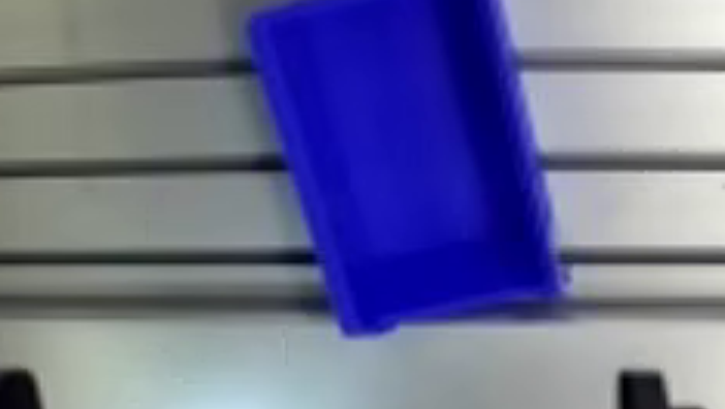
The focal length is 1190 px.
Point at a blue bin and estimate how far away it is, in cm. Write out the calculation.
Pixel: (385, 60)
Opposite edges: (295, 181), (529, 121)
Apparent span = √((529 - 295)² + (181 - 121)²) = 242 px
Physical span ≈ 10.5 cm
Distance from the camera = focal length × physical span / apparent span = 1190 × 10.5 / 242 = 51.6 cm
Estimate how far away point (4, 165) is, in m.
0.590
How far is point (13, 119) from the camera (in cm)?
57.5
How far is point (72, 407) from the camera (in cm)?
62.3
